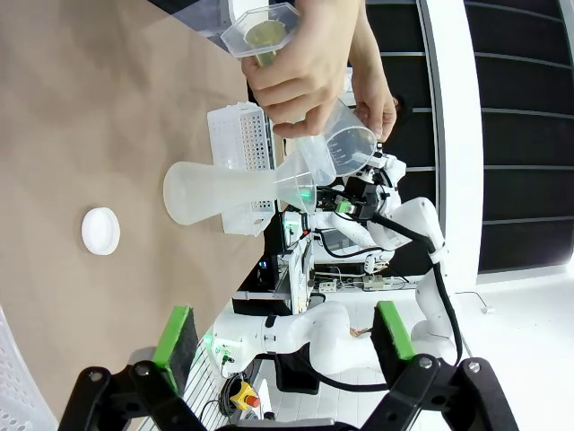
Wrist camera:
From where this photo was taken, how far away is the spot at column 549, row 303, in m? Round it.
3.64 metres.
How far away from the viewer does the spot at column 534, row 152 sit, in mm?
3802 millimetres.
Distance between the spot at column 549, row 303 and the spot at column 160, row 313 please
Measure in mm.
5370 millimetres.
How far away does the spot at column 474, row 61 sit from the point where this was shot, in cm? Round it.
358 centimetres.
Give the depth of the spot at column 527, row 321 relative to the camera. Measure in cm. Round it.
342 centimetres.
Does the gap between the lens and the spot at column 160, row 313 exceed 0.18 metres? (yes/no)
Yes.
